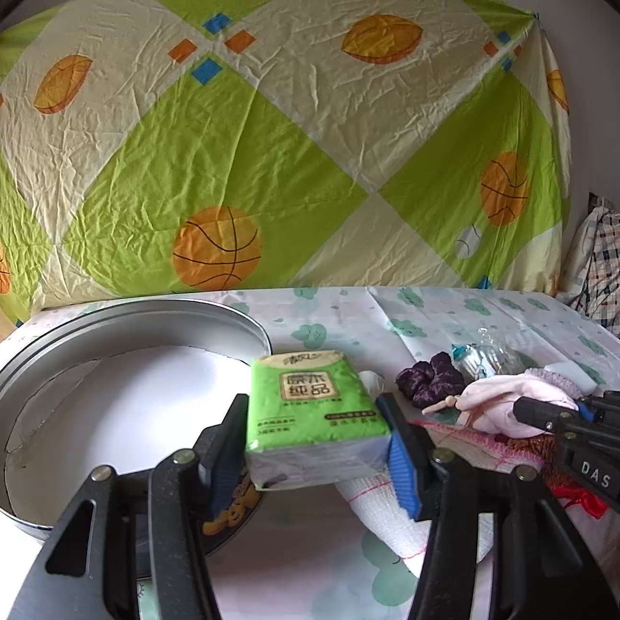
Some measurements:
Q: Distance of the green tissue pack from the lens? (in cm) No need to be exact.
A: Around 9 cm.
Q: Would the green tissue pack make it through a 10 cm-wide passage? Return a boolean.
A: True
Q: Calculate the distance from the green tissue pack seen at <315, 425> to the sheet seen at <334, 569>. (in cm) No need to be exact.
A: Around 10 cm.
